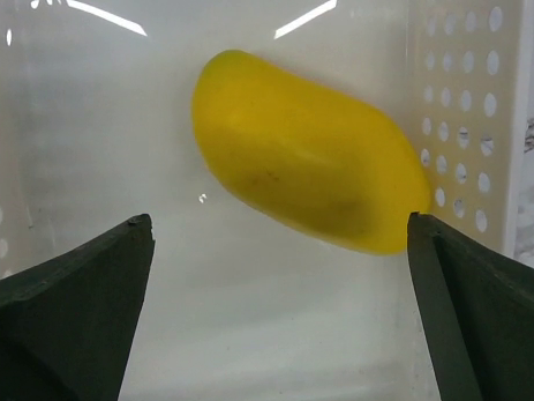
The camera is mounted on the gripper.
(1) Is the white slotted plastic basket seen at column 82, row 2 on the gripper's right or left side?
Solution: left
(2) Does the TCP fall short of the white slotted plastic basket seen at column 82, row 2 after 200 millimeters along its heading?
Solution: no
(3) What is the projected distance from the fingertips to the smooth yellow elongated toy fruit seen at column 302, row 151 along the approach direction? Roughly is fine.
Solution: 3 centimeters
